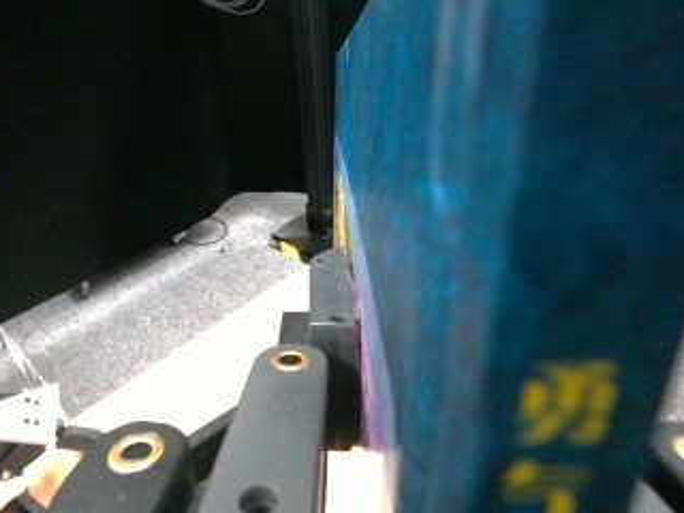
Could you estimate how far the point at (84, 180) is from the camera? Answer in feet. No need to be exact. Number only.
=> 4
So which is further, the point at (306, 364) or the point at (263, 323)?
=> point at (263, 323)
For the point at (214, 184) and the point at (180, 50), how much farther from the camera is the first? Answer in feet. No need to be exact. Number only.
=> 1
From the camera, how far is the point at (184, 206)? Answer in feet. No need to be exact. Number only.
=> 5
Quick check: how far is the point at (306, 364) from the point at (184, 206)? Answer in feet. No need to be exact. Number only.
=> 5
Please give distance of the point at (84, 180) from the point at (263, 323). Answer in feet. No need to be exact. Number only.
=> 3
